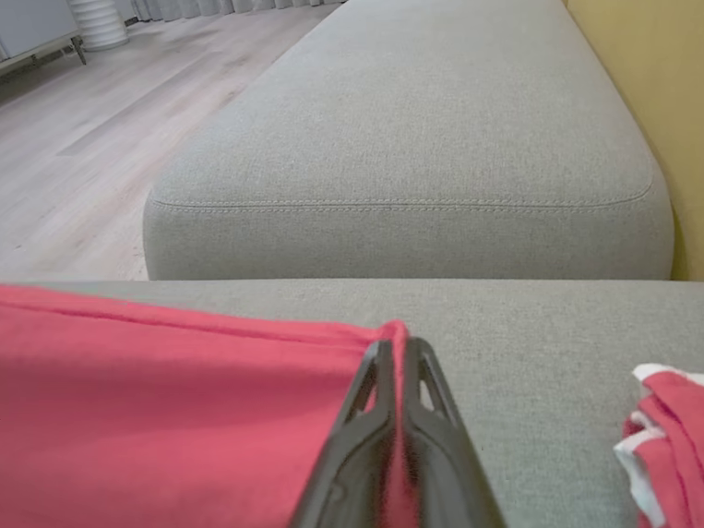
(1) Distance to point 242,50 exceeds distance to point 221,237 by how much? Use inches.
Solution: approximately 77.4 inches
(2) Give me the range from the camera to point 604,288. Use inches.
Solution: approximately 10.6 inches
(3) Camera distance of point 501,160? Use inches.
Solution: approximately 16.6 inches
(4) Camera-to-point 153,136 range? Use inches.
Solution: approximately 64.0 inches
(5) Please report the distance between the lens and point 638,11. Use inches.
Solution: approximately 23.2 inches
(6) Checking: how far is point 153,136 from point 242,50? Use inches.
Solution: approximately 40.7 inches
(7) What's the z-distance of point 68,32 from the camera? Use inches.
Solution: approximately 100.6 inches
